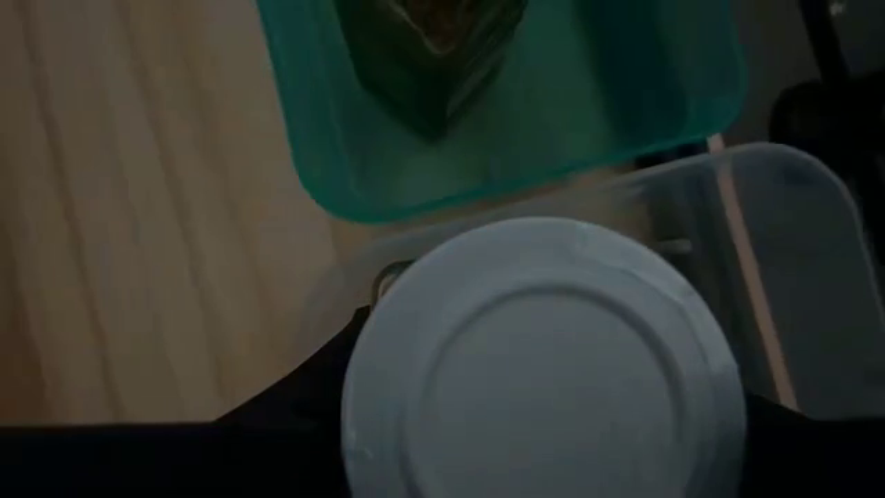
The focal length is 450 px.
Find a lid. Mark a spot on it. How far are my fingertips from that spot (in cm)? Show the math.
Where the fingertips would meet: at (488, 328), depth ≈ 10.9 cm
Lid: at (542, 385), depth ≈ 5.6 cm
Forward = object depth - fingertip depth = 5.6 - 10.9 = -5.3 cm
Right of the fingertips ≈ 0.2 cm
Down from the fingertips ≈ -0.2 cm
Straight-line distance = sqrt(forward^2 + right^2 + down^2) = sqrt((-5.3)^2 + 0.2^2 + (-0.2)^2) = 5.3 cm
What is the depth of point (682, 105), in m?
0.146
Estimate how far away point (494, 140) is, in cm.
19.0
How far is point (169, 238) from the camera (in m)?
0.178
